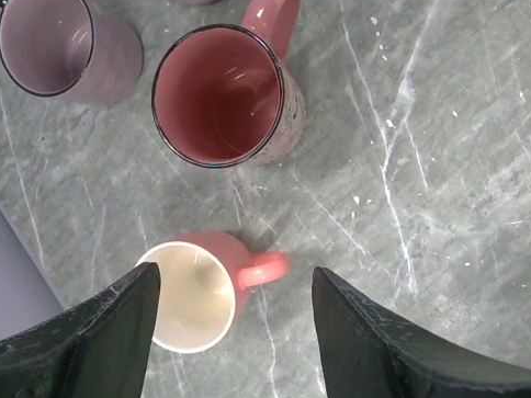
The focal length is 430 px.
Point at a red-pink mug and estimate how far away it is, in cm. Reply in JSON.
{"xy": [228, 103], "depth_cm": 37.4}
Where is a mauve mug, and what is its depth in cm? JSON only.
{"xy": [69, 50], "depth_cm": 40.5}
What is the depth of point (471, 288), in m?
0.348
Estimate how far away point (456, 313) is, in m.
0.353
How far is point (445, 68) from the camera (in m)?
0.332
